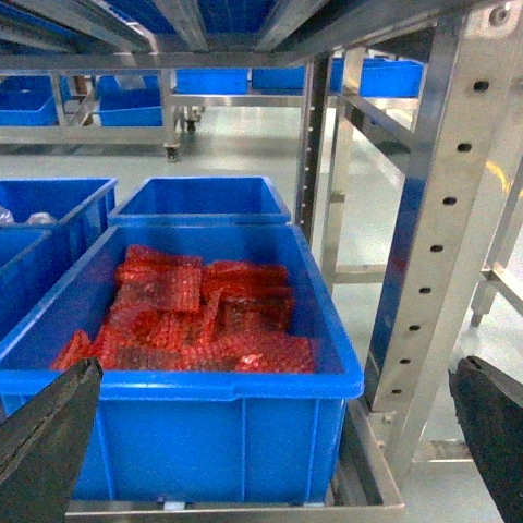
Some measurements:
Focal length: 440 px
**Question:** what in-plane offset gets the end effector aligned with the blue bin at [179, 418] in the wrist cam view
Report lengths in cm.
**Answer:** left by 6.2, down by 24.5

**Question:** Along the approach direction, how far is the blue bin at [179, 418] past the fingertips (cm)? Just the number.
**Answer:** 19.9

